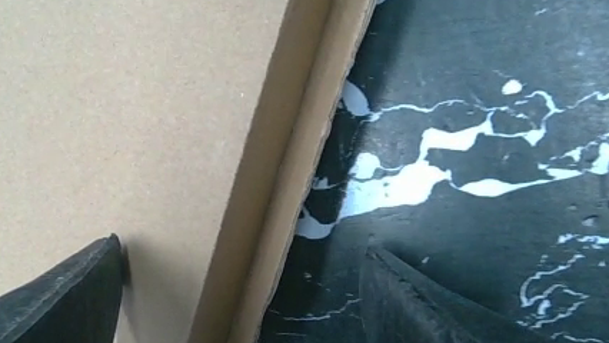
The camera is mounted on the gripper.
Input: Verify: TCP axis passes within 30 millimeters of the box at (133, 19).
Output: No.
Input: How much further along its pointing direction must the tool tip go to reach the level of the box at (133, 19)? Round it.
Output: 2 inches from the fingertips.
